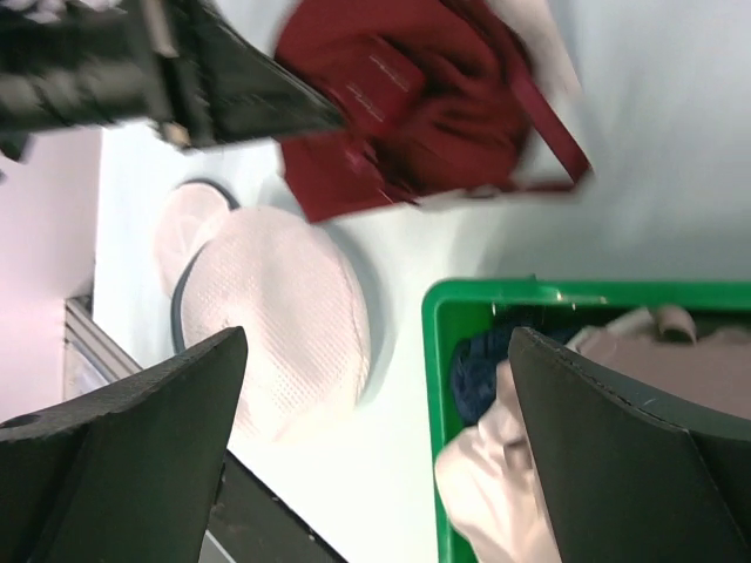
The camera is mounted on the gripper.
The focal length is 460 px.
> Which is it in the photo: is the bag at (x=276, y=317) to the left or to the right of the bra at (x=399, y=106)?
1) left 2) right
1
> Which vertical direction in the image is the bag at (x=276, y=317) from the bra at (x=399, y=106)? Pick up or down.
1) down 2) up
1
